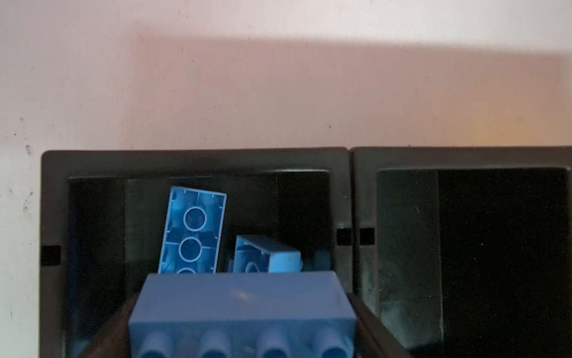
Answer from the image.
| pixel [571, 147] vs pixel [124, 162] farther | pixel [571, 147] |
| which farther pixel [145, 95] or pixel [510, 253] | pixel [510, 253] |
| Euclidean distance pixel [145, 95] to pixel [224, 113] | 52 millimeters |
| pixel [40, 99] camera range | 151 millimeters |
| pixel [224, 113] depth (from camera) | 184 millimeters |
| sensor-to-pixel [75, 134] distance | 159 millimeters |
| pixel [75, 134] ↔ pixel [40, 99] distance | 29 millimeters |
